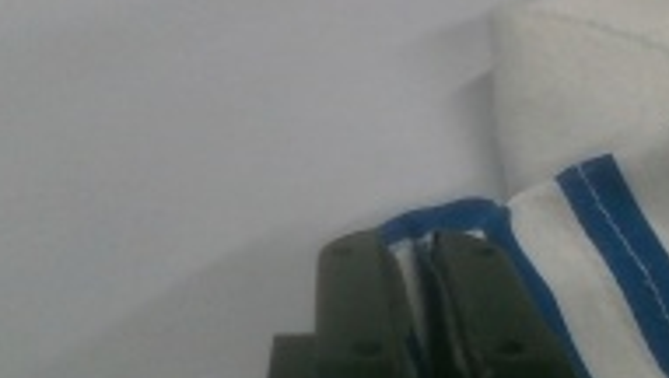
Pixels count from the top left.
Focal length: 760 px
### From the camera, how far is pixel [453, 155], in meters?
0.135

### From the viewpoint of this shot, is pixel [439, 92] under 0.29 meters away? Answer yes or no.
Yes.

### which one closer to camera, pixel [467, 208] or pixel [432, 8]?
pixel [467, 208]

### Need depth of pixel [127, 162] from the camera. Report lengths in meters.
0.123

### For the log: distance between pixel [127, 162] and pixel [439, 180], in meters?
0.052

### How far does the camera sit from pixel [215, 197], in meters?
0.122

